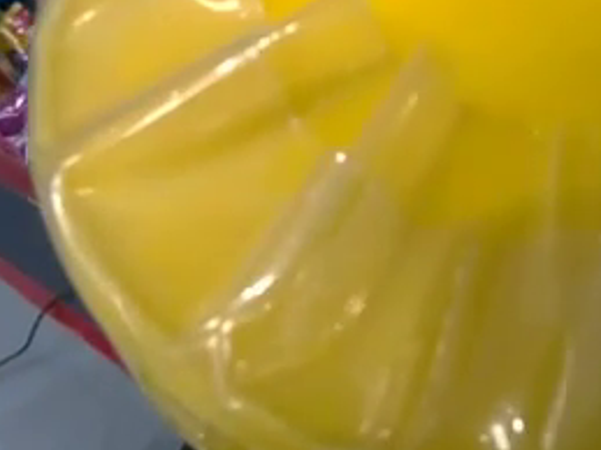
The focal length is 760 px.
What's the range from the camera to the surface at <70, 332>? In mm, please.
1359 millimetres.

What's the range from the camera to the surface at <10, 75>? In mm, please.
1016 millimetres.

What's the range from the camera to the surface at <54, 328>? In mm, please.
1375 millimetres.

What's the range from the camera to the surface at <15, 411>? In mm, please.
1311 millimetres.

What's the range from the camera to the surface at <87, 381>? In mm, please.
1312 millimetres.

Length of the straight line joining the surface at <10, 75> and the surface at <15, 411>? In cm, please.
That's roughly 59.5 centimetres.

